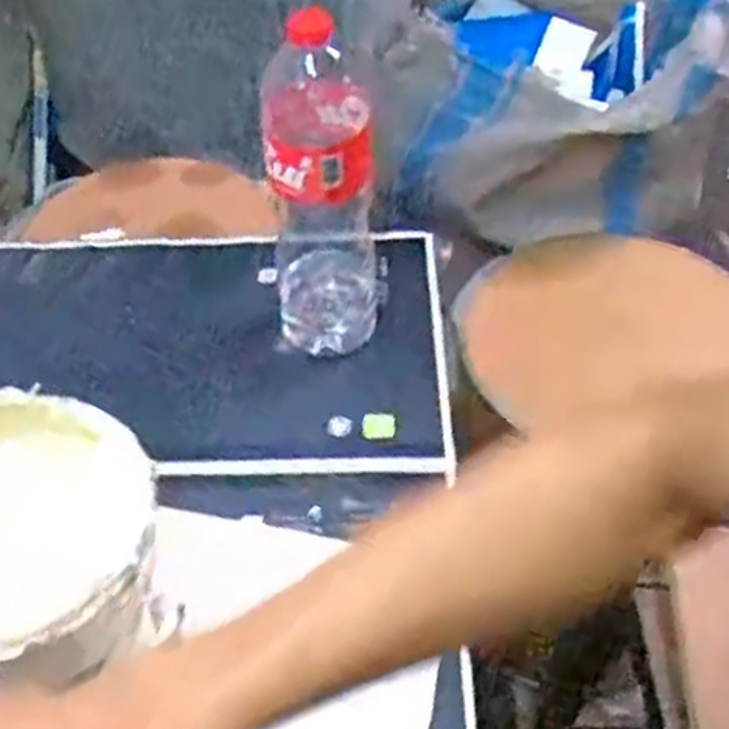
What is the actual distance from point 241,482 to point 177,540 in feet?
0.236

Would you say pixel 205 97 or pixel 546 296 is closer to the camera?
pixel 546 296

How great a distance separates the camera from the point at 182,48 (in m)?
1.637

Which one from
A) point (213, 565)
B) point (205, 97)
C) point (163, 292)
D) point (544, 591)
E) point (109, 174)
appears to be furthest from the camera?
point (205, 97)

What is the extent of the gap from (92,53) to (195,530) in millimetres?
1128

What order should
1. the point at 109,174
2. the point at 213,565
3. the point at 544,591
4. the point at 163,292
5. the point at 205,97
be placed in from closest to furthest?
1. the point at 544,591
2. the point at 213,565
3. the point at 163,292
4. the point at 109,174
5. the point at 205,97

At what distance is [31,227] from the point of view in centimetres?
151.0

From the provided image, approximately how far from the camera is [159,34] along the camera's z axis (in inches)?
64.29

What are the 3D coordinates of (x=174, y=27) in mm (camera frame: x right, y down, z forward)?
(-292, -520, 1611)

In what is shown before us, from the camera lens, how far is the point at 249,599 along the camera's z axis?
32.92 inches

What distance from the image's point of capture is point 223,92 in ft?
5.490

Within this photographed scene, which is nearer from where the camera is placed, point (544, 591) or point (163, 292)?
point (544, 591)

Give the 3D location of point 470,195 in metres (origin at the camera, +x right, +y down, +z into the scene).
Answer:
(0.151, -0.243, 1.526)

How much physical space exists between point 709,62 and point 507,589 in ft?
3.700

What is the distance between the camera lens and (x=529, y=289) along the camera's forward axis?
153.6cm

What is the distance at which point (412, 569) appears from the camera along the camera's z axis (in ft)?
1.342

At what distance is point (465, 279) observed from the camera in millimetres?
1548

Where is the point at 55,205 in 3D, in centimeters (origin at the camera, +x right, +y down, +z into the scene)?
(-44.6, -22.9, 150.7)

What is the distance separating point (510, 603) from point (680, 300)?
3.856 ft

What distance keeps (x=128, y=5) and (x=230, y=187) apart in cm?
37.3

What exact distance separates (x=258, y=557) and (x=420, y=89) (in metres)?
0.898

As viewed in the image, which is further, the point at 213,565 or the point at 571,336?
the point at 571,336

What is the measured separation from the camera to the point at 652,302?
5.010 feet
